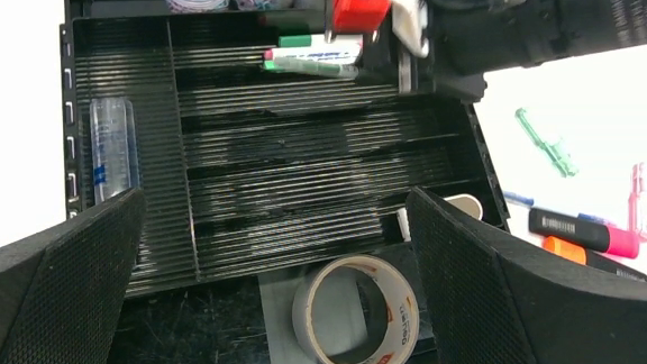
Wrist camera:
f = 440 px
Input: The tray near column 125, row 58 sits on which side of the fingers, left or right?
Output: left
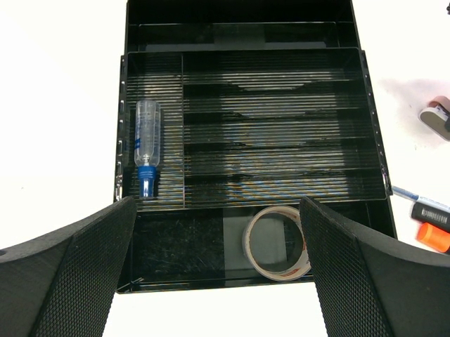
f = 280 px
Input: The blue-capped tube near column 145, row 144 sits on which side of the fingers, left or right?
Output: left
